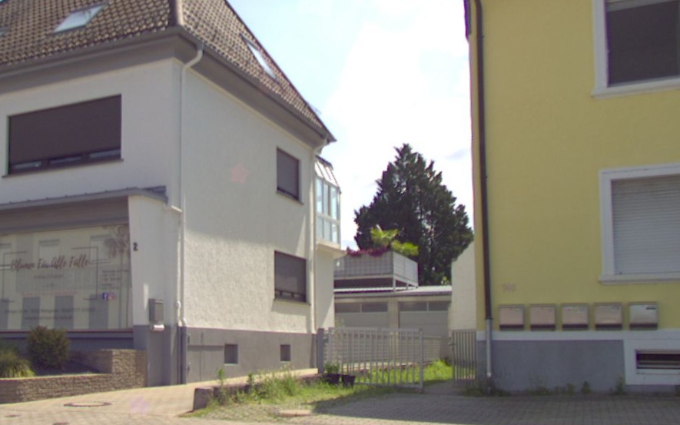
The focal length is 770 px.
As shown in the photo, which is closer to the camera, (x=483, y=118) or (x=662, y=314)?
(x=662, y=314)

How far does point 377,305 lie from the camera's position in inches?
1509

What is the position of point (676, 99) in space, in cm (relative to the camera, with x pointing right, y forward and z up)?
(520, 1376, 169)

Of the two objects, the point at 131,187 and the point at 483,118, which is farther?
the point at 131,187

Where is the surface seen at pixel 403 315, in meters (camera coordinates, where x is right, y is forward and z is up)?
(2.89, 37.84, -4.84)

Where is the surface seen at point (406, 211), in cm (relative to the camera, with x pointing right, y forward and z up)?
(637, 8067, -2)

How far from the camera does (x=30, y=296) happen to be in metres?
16.3

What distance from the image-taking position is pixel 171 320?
622 inches

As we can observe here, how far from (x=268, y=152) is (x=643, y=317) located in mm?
11159

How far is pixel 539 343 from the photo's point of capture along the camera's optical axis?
13655mm

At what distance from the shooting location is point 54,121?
698 inches

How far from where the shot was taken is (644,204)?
1381cm

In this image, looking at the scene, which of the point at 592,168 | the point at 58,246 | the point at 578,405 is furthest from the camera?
the point at 58,246

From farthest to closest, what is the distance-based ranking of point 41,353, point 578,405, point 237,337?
point 237,337 > point 41,353 > point 578,405

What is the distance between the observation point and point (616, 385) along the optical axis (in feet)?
43.4

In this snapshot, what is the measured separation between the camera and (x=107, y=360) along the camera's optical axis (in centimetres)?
1380

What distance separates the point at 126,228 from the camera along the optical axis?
1579 cm

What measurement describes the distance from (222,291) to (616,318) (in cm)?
864

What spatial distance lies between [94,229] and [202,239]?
8.41 feet

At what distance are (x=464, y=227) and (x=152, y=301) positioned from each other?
230 ft

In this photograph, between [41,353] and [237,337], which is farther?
[237,337]

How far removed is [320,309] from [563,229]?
12.4m

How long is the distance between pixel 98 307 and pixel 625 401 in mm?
9934
